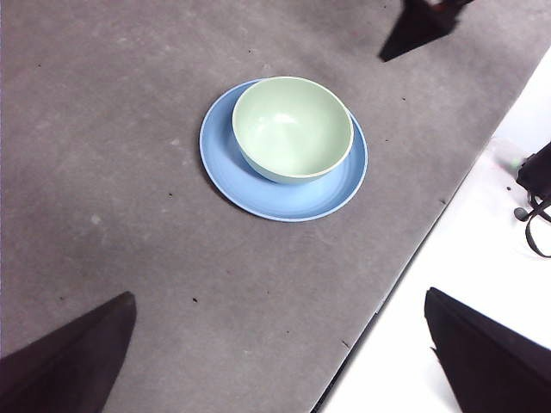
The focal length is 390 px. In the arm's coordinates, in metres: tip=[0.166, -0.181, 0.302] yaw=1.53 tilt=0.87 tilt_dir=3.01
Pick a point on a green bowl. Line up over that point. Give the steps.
Green bowl: at (294, 129)
Going straight down, the gripper lands at: (253, 385)
Gap right in the image ~ 0.042 m
Gap up in the image ~ 0.293 m
Image right, in the arm's axes = (cos(yaw), sin(yaw)) = (cos(1.53), sin(1.53)) = (0.041, 0.999)
Image up, in the arm's axes = (-sin(yaw), cos(yaw)) = (-0.999, 0.041)
Move = gap right * image right + gap up * image up = 0.042 * (0.041, 0.999) + 0.293 * (-0.999, 0.041) = (-0.291, 0.054) m
Goal = tip + move = (0.166, -0.181) + (-0.291, 0.054) = (-0.125, -0.127) m
Distance to move = sqrt((-0.291)**2 + 0.054**2) = 0.296 m
Lined up to begin with (within 0.02 m)? 0.296 >= 0.02, so no
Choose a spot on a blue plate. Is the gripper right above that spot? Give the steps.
Blue plate: at (269, 200)
Going straight down, the gripper lands at: (253, 385)
Gap right in the image ~ 0.012 m
Gap up in the image ~ 0.193 m
Image right, in the arm's axes = (cos(yaw), sin(yaw)) = (cos(1.53), sin(1.53)) = (0.041, 0.999)
Image up, in the arm's axes = (-sin(yaw), cos(yaw)) = (-0.999, 0.041)
Move = gap right * image right + gap up * image up = 0.012 * (0.041, 0.999) + 0.193 * (-0.999, 0.041) = (-0.192, 0.020) m
Goal = tip + move = (0.166, -0.181) + (-0.192, 0.020) = (-0.026, -0.161) m
Distance to move = sqrt((-0.192)**2 + 0.020**2) = 0.193 m
Lined up (within 0.02 m)? 0.193 >= 0.02, so no
